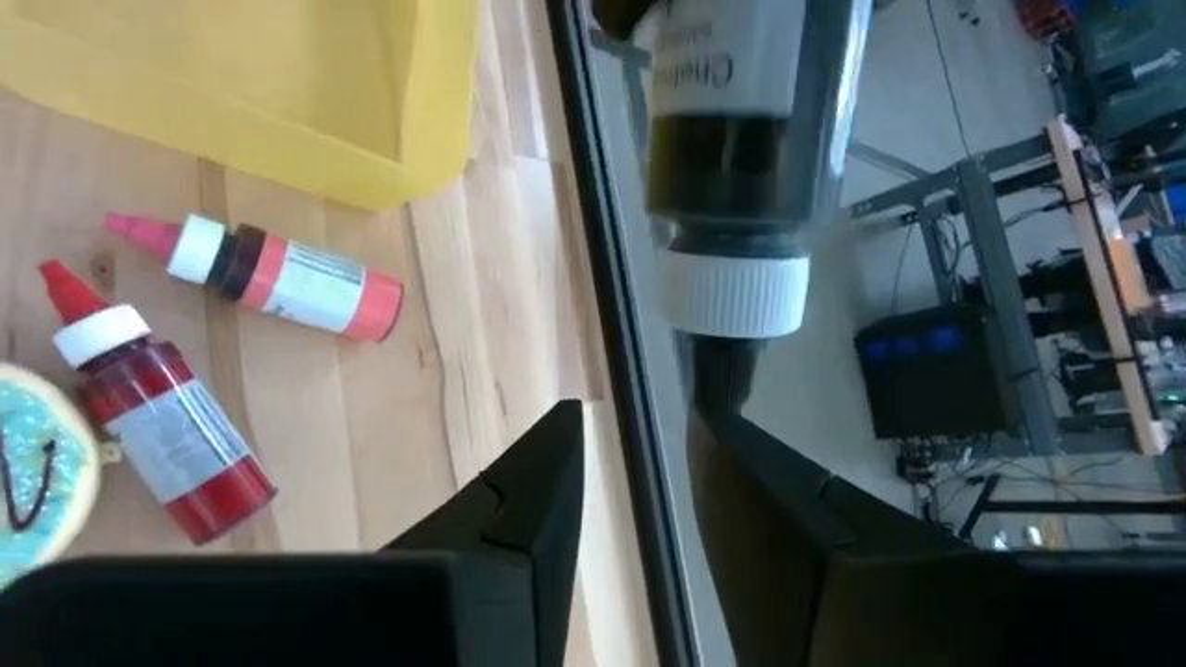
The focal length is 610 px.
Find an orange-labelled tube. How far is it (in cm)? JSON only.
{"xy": [280, 276], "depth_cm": 26.3}
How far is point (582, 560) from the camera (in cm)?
37.7
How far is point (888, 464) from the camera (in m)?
2.49
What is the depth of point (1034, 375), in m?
2.12
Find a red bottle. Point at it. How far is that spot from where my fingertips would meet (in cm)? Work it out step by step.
Where the fingertips would meet: at (647, 431), depth: about 10.9 cm
Red bottle: at (158, 412), depth: about 22.3 cm
Forward = object depth - fingertip depth = 22.3 - 10.9 = 11.4 cm
Right of the fingertips: about -17.1 cm
Down from the fingertips: about 1.3 cm
Total distance = sqrt(forward^2 + right^2 + down^2) = sqrt(11.4^2 + (-17.1)^2 + 1.3^2) = 20.6 cm
